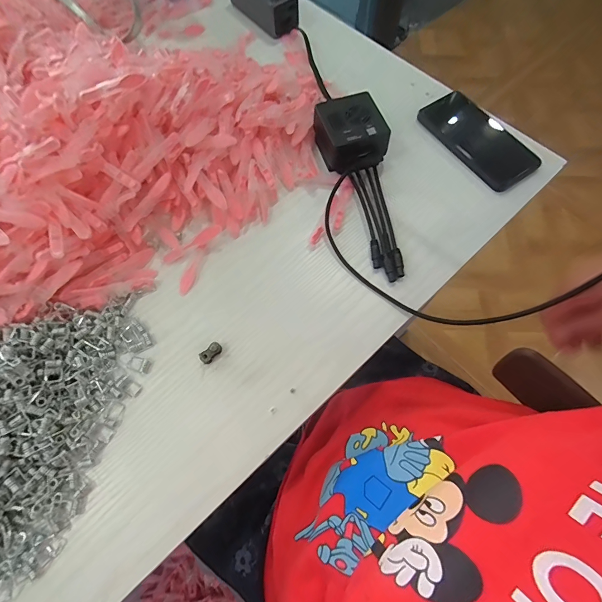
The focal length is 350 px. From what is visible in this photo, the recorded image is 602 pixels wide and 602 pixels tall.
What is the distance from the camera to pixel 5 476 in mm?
300

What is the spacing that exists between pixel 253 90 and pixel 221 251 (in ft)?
0.717

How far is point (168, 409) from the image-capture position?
1.105 feet

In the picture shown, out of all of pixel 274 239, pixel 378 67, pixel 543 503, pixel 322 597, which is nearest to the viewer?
pixel 543 503

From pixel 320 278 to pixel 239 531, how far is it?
0.321 m

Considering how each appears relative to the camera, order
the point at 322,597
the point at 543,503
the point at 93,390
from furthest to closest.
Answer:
the point at 93,390
the point at 322,597
the point at 543,503

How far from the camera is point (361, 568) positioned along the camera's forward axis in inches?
9.31

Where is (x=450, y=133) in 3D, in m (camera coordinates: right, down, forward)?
(0.197, -0.222, 0.458)

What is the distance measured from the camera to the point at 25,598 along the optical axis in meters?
0.286

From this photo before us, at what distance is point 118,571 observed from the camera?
29.2 centimetres

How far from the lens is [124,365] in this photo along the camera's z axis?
0.358m

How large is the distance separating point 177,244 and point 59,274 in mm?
120

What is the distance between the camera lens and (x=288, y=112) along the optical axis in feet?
1.449

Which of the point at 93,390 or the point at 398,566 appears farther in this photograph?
the point at 93,390

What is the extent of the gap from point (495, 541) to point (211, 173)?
421 mm

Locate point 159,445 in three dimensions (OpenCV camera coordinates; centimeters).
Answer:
(-13.3, 13.6, 32.4)

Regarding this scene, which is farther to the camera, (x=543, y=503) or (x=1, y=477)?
(x=1, y=477)

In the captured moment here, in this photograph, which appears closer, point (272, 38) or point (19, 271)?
point (19, 271)

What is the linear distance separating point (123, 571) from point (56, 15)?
0.720 meters

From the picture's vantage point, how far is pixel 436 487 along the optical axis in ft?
0.806

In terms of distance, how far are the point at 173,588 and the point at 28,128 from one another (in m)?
0.916

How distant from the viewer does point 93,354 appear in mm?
352

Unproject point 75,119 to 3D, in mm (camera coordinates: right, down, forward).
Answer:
(-234, -189, 360)
